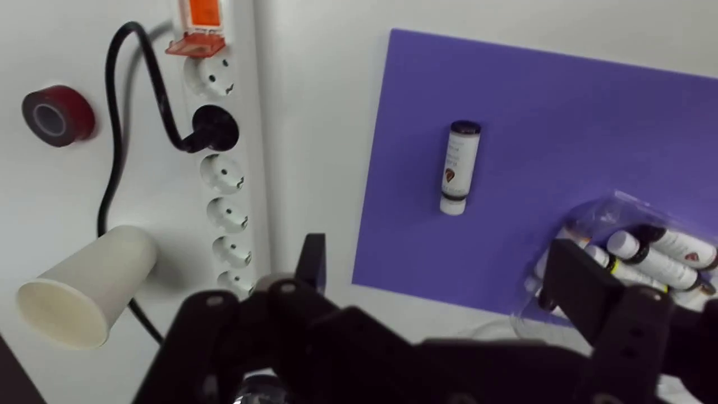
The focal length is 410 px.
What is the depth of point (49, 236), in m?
0.483
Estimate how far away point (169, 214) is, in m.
0.442
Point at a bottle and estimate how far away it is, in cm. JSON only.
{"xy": [689, 250], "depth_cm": 34.4}
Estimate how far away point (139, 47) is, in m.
0.352
